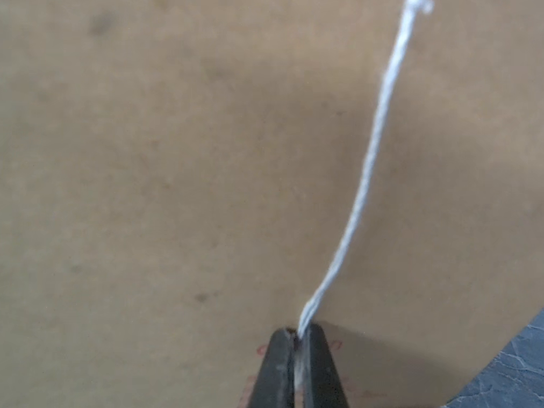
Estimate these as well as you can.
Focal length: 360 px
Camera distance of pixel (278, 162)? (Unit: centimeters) 6.5 cm
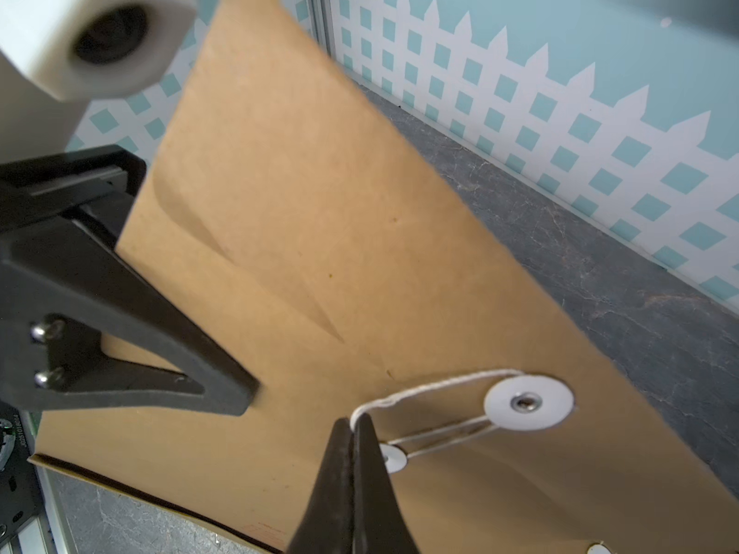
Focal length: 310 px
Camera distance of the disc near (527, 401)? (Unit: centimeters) 8.7 cm
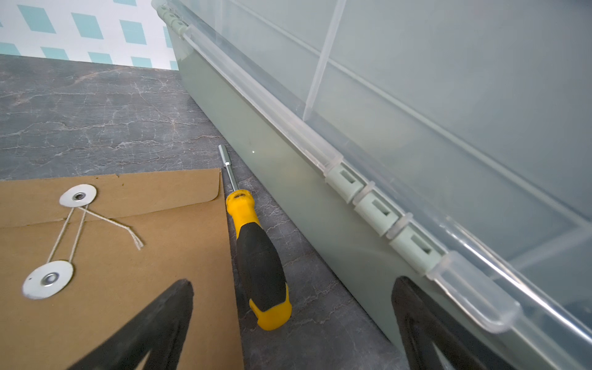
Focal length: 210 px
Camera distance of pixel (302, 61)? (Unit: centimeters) 11.6 cm
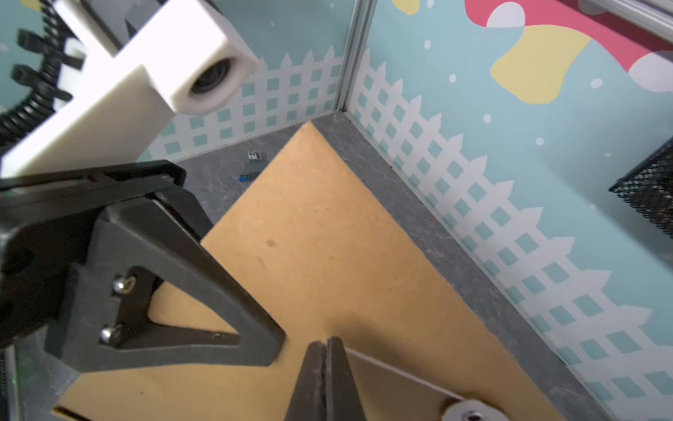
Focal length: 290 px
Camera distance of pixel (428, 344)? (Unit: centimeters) 11.5 cm
